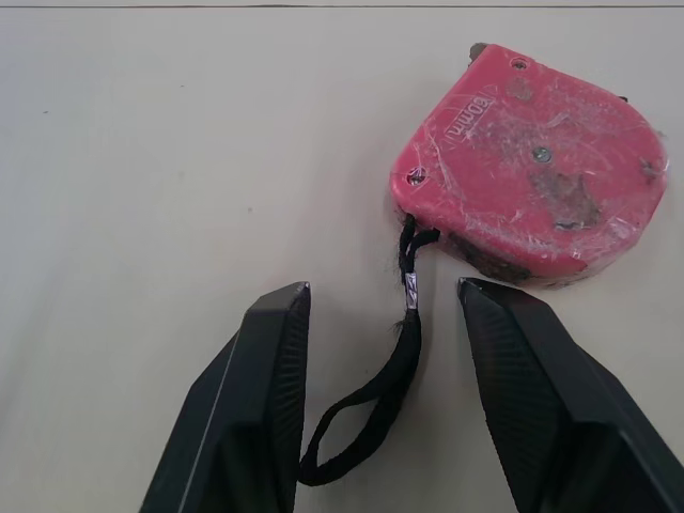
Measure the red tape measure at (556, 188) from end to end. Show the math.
True size: about 5.6 cm
Edges: (431, 113), (639, 237)
Size in pixels = sqrt((639 - 431)^2 + (237 - 113)^2) = 242 px
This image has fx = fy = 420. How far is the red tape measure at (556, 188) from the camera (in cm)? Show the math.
Distance from the camera = focal length * true size / size in pixels = 420 * 5.6 / 242 = 9.7 cm
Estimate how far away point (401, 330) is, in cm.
9.9
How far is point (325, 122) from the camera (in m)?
0.13
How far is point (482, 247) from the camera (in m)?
0.10
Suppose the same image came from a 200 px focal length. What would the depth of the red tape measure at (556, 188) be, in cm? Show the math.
Distance from the camera = focal length * true size / size in pixels = 200 * 5.6 / 242 = 4.6 cm
